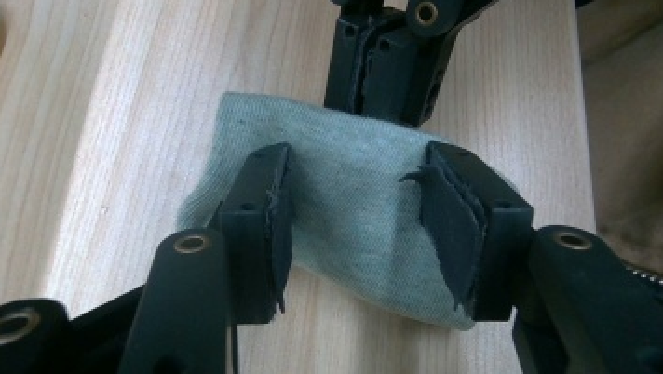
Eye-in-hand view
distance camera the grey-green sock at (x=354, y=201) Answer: roughly 9.0cm
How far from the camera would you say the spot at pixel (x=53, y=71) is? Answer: roughly 15.4cm
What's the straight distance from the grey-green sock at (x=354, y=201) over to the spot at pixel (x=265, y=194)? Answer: roughly 2.5cm
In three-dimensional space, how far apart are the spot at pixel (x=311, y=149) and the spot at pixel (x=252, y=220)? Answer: roughly 2.6cm
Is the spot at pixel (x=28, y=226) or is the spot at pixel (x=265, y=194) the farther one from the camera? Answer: the spot at pixel (x=28, y=226)
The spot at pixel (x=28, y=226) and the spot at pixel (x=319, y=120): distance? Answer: roughly 11.7cm
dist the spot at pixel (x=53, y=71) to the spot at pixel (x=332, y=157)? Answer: roughly 13.3cm
